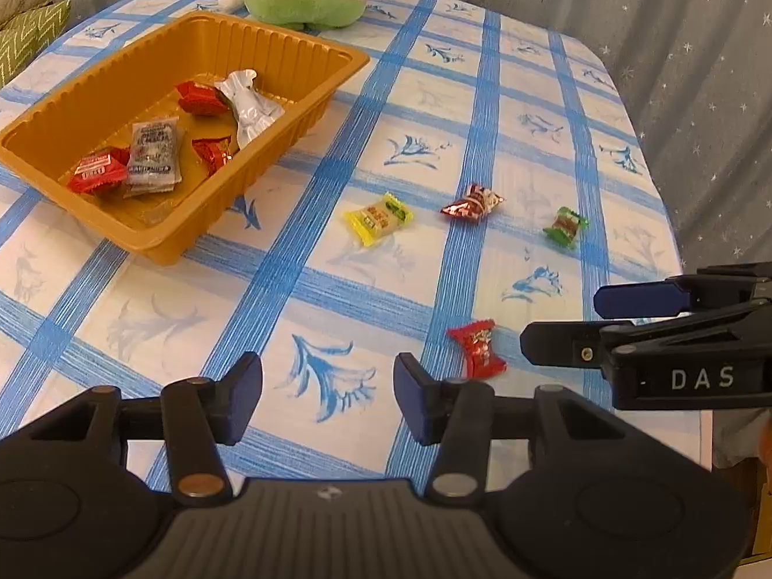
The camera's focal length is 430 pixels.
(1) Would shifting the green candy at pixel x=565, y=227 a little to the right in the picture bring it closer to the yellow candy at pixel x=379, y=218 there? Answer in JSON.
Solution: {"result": "no"}
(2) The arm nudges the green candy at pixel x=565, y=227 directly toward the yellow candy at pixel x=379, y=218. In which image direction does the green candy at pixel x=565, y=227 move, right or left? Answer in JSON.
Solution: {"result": "left"}
